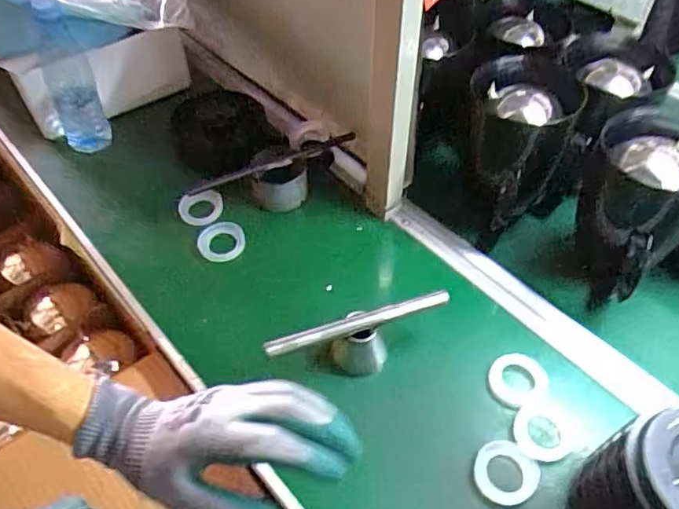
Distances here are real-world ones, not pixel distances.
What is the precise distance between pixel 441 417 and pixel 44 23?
717 mm

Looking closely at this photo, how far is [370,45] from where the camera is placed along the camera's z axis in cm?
84.7

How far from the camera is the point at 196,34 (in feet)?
3.308

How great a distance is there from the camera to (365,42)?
2.763ft

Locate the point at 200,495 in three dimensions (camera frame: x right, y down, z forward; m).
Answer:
(-0.088, 0.154, 0.369)

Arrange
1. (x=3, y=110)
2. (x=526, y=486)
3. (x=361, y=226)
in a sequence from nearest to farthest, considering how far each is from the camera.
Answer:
(x=526, y=486)
(x=361, y=226)
(x=3, y=110)

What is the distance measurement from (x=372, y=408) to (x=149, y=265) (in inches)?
13.20

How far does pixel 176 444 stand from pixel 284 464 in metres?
0.075

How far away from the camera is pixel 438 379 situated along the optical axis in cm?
62.6

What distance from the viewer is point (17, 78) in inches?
33.18

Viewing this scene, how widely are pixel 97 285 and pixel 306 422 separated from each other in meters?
0.506

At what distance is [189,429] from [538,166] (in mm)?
520

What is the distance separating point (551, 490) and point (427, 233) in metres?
0.348

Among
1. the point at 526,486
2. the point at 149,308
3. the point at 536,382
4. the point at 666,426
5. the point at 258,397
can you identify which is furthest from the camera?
the point at 149,308

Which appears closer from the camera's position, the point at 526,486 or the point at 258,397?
the point at 258,397

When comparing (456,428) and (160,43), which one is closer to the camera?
(456,428)

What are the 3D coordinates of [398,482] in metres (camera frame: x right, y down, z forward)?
(0.058, 0.223, 0.567)

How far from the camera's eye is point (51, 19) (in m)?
0.782

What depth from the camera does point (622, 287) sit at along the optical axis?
0.641 metres

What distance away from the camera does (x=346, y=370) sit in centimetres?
62.1

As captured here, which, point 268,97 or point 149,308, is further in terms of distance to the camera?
point 268,97

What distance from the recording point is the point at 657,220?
2.068 ft

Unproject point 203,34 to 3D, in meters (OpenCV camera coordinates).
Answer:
(-0.234, -0.379, 0.998)
